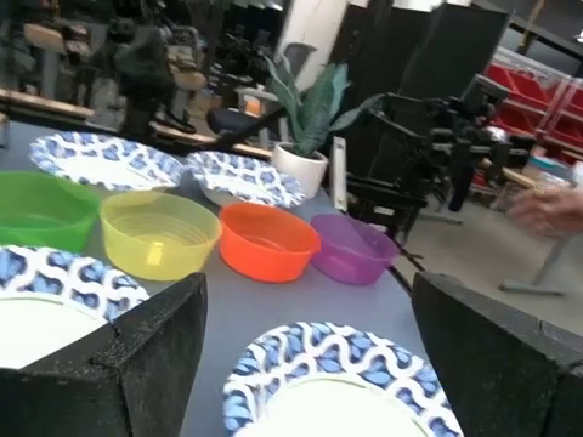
- From the camera's viewpoint, is the spot at pixel (543, 91) closer in than the spot at pixel (182, 243)? Return a boolean.
- False
- From the camera's viewpoint, is the spot at pixel (502, 287) closer in than the spot at pixel (569, 33)? Return a boolean.
- True
- From the camera's viewpoint, is the spot at pixel (30, 129) closer in than the spot at pixel (142, 230)? Return a boolean.
- False
- How far is the spot at pixel (22, 174) from where the picture was taken? Tell me briefly.
- About 15.3 inches from the camera.
- Measure how far the spot at pixel (142, 230) and the spot at pixel (22, 174) are from each other. Tell me briefly.
- roughly 5.1 inches
- Find the distance between the spot at pixel (569, 33) and the spot at pixel (502, 287). Tell me briefly.
- I get 101.4 inches.
